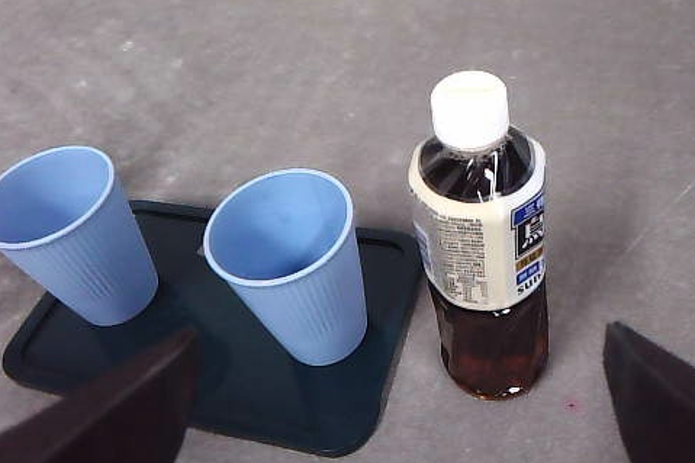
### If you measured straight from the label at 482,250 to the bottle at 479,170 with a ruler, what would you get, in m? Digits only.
0.038

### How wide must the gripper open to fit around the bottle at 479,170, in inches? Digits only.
2.2

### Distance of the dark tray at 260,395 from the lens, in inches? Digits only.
15.8

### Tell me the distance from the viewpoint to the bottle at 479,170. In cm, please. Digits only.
26.5

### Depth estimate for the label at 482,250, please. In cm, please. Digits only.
28.2

